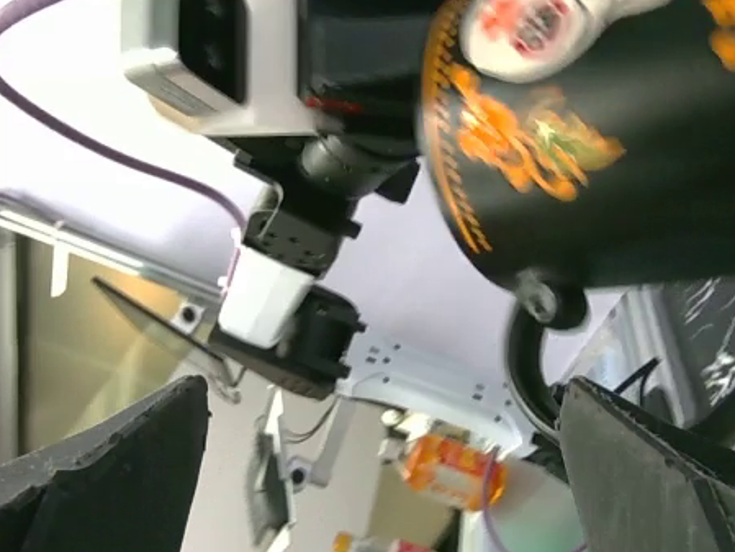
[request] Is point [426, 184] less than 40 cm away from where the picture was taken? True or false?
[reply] false
